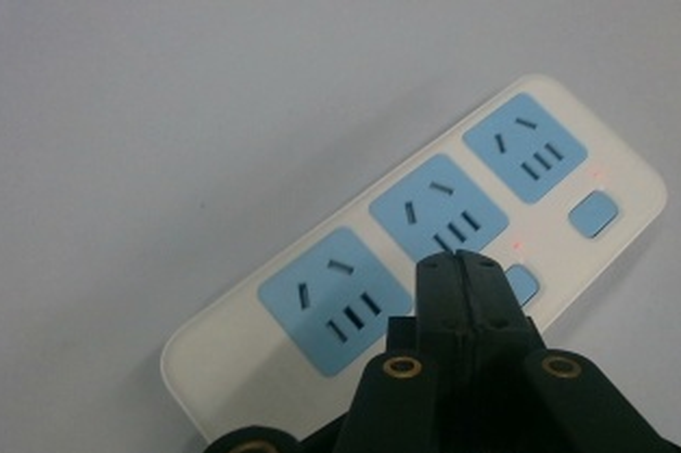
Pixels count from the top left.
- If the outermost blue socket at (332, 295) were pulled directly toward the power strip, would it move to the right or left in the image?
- right
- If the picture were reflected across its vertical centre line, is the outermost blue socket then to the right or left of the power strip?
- right
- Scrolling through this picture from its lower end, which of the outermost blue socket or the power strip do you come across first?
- the outermost blue socket
